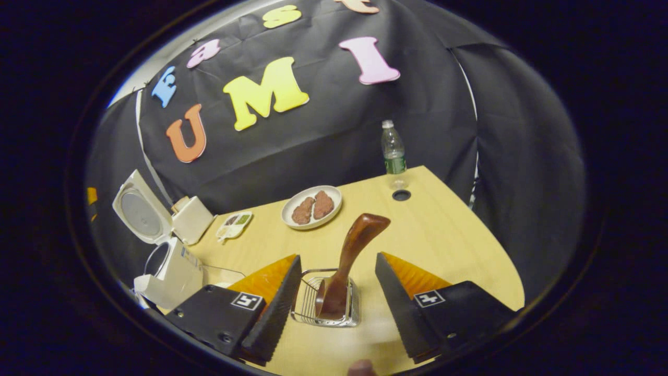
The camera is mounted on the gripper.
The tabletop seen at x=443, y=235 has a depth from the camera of 0.276 m.
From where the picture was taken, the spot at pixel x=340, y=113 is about 0.577 m away.
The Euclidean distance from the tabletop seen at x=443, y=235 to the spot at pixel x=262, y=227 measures 0.515 m.
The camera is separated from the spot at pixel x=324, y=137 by 0.620 m.
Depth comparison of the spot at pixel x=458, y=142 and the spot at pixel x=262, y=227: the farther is the spot at pixel x=458, y=142.
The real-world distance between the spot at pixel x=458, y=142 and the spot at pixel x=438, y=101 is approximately 0.239 m.
